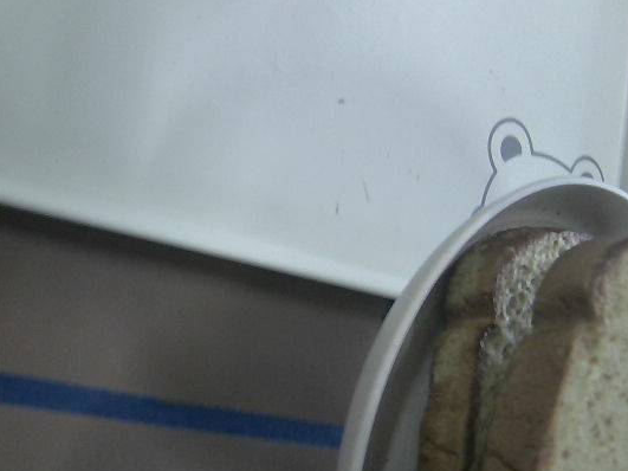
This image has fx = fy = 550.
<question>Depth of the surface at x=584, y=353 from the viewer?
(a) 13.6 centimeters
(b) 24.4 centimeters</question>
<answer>a</answer>
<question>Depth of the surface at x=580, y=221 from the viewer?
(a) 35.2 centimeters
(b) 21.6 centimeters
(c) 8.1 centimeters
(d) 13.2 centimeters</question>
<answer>b</answer>
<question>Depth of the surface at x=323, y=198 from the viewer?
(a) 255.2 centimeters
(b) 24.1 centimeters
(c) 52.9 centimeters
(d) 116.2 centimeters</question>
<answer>b</answer>
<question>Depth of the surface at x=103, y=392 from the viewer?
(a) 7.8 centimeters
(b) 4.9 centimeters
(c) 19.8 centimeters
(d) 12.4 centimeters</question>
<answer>c</answer>
